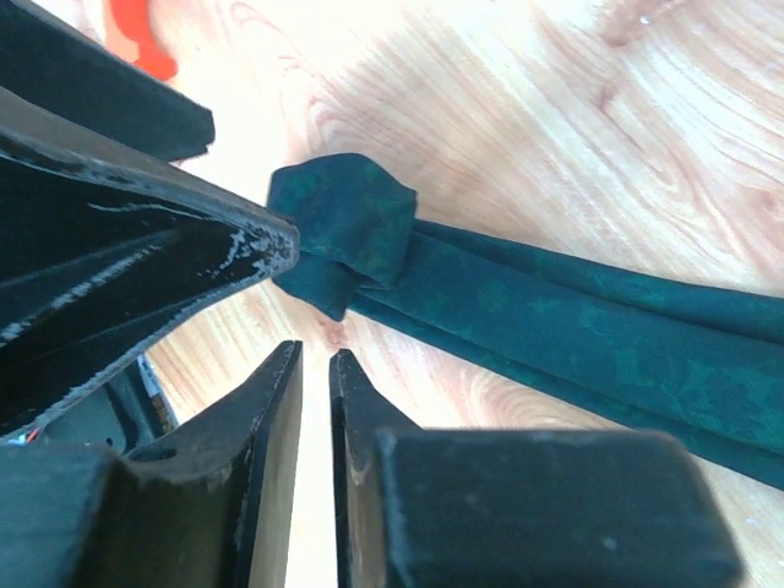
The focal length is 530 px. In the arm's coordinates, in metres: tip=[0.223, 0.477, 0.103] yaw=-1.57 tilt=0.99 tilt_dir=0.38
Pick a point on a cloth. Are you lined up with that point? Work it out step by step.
Cloth: at (717, 366)
Spot straight below the gripper: (416, 335)
Error right in the picture ≈ 0.101 m
Error up in the picture ≈ -0.006 m
Picture right, in the arm's axes = (cos(yaw), sin(yaw)) = (cos(-1.57), sin(-1.57)) = (0.001, -1.000)
Picture up, in the arm's axes = (-sin(yaw), cos(yaw)) = (1.000, 0.001)
Move = error right × picture right + error up × picture up = 0.101 × (0.001, -1.000) + (-0.006) × (1.000, 0.001) = (-0.006, -0.101) m
Target = tip + move = (0.223, 0.477) + (-0.006, -0.101) = (0.217, 0.376) m
Length of the move = √((-0.006)² + (-0.101)²) = 0.101 m
Lined up (within 0.02 m)? 0.101 ≥ 0.02, so no
